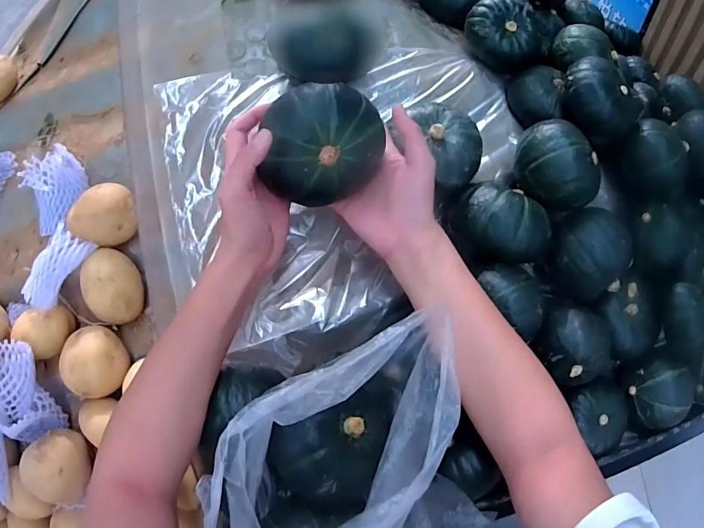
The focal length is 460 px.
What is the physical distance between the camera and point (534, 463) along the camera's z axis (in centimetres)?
30.5

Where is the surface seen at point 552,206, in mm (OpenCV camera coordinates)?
(192, -59, 413)

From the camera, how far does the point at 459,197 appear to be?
1.363 feet

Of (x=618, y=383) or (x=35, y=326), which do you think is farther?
(x=618, y=383)

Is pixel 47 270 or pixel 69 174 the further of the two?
pixel 69 174

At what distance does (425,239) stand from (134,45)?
15.49 inches

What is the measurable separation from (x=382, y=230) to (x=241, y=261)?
11.7cm

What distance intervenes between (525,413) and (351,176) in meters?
0.227

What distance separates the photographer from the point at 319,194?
1.184 feet

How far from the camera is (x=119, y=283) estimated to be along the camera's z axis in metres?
0.402

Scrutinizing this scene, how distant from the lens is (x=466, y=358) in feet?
1.119

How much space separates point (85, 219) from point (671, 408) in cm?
64.4

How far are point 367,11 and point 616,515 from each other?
522mm

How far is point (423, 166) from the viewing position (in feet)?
1.142

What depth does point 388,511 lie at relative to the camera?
0.276 meters

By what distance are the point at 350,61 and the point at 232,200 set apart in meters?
0.217

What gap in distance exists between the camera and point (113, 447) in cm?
29.3

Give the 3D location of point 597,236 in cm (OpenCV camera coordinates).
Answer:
(23.0, -3.2, 39.0)

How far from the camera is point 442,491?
365 mm

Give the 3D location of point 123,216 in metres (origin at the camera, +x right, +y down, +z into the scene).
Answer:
(-0.219, -0.051, 0.404)
